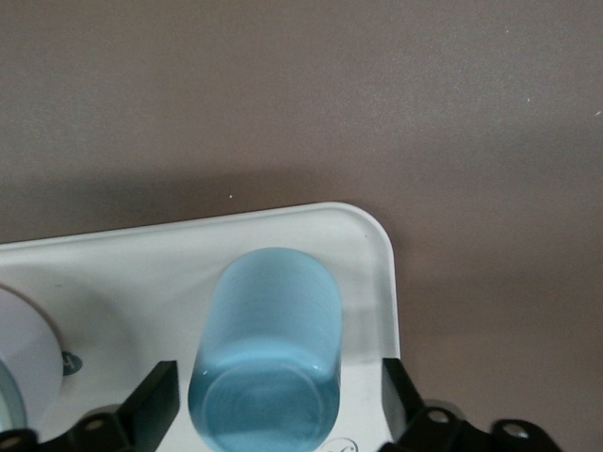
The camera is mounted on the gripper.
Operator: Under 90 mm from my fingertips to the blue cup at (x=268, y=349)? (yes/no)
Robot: Yes.
